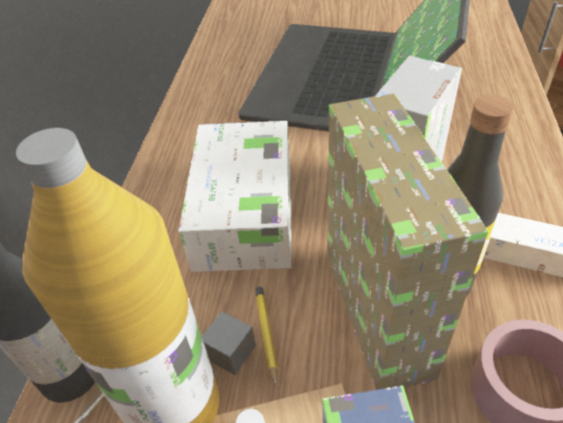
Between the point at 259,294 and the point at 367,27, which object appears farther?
the point at 367,27

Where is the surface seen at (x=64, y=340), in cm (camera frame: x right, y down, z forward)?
(-19.0, 11.3, 45.6)

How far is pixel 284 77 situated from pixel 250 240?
0.397m

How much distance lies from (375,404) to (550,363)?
0.708 ft

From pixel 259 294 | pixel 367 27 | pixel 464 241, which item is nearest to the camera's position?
pixel 464 241

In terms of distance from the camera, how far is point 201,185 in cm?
60.2

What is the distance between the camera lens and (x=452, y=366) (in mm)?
503

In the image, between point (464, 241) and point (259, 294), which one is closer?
point (464, 241)

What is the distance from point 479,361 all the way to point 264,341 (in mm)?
207

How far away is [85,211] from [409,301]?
234 millimetres

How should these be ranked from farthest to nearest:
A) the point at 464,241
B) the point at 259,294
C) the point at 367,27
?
the point at 367,27 → the point at 259,294 → the point at 464,241

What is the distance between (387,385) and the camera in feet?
1.564

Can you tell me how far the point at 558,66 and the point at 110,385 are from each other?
5.725 feet

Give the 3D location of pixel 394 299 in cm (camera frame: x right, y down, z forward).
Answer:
(8.2, 6.4, 37.5)

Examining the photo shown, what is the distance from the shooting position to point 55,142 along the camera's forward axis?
271mm

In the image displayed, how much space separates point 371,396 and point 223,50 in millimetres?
746

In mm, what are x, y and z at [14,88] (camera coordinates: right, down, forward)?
(-1068, -491, 2100)

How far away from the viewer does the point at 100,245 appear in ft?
0.948

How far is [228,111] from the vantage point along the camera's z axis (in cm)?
82.8

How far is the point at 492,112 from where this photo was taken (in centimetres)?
40.4

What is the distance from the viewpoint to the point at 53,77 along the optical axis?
7.042 feet

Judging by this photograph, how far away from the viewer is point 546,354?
48.7 cm
